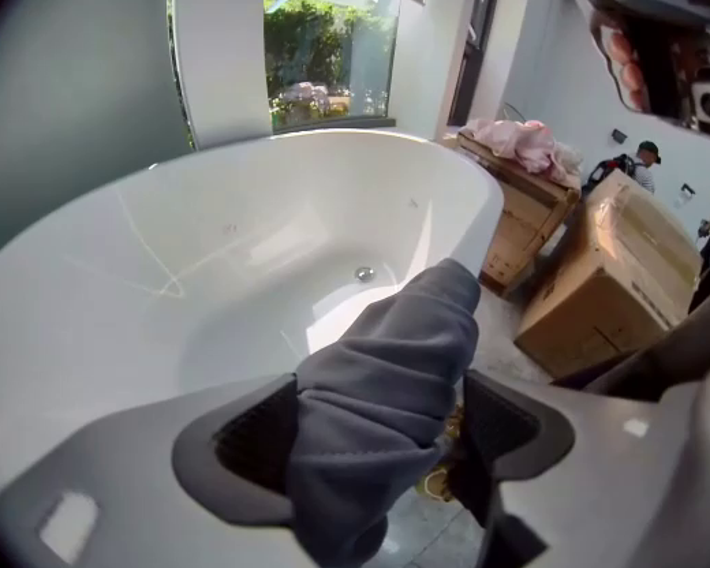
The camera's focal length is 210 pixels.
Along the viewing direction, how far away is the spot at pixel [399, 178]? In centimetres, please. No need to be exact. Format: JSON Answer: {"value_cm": 58}
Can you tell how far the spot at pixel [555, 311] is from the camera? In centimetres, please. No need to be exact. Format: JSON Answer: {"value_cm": 38}
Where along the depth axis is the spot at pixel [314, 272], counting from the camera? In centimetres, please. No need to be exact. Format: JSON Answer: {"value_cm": 70}
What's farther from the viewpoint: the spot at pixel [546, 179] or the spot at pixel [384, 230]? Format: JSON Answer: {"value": "spot at pixel [384, 230]"}
